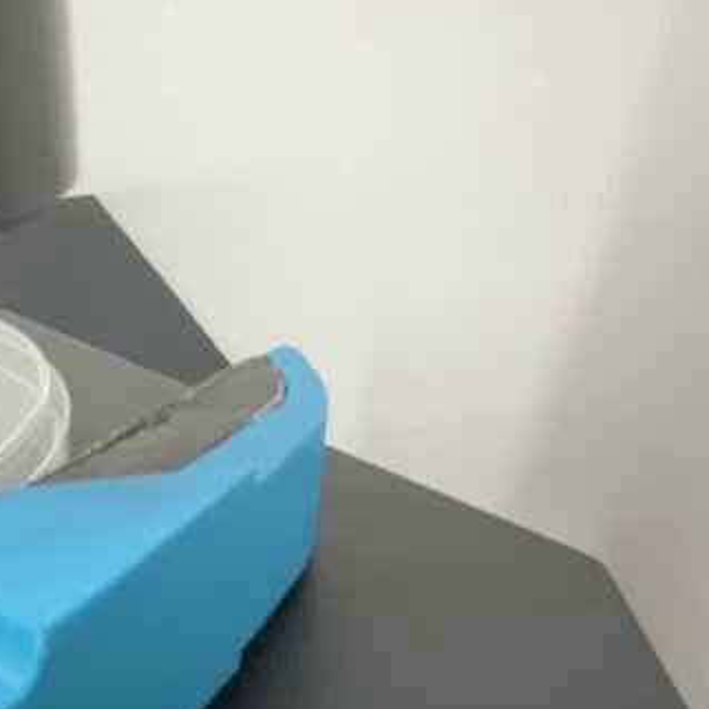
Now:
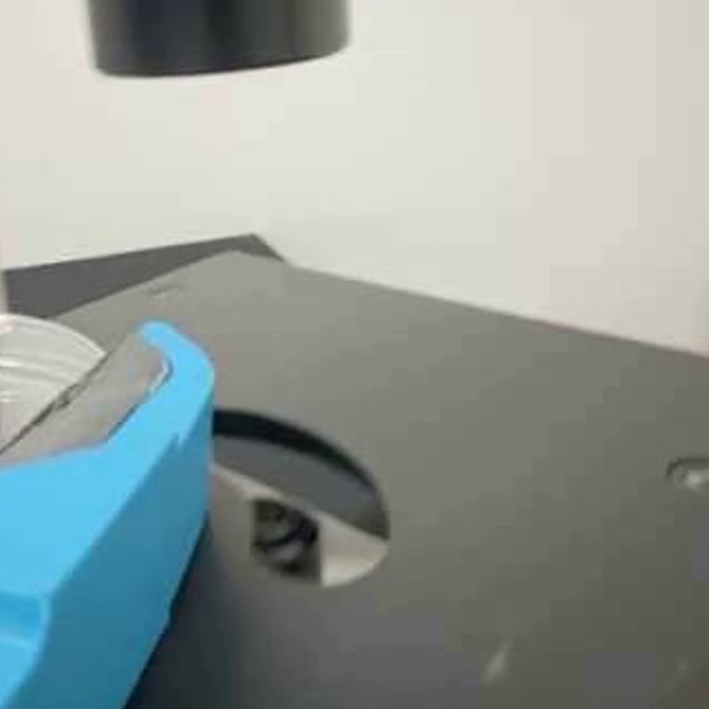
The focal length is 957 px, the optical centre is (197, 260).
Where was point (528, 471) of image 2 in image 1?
out of view
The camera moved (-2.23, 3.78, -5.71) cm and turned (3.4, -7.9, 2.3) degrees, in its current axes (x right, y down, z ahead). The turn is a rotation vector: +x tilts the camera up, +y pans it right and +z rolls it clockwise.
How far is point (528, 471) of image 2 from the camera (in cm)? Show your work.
In image 1: out of view, so can't triangulate
Estimated depth ≈ 16.4 cm
